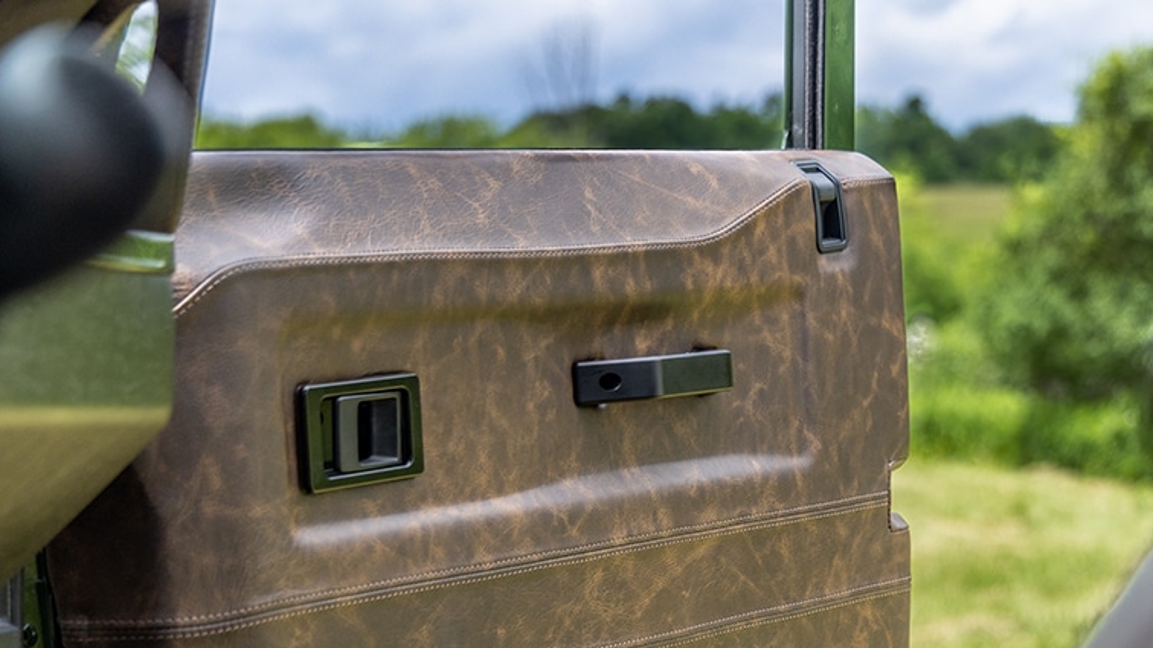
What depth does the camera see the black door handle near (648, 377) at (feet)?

9.1 ft

